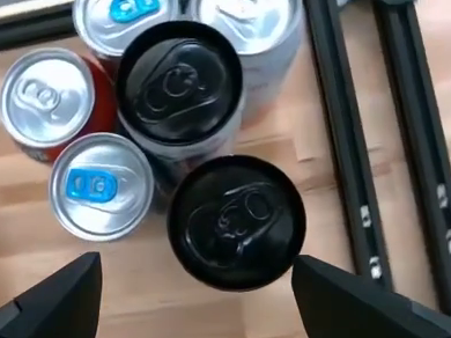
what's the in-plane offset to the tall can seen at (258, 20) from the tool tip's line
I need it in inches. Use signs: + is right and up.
[1.3, 3.0]

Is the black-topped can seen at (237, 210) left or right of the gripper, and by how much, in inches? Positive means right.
0.6

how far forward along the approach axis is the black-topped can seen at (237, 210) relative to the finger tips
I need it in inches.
1.8

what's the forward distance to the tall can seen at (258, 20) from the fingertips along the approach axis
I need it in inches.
4.6

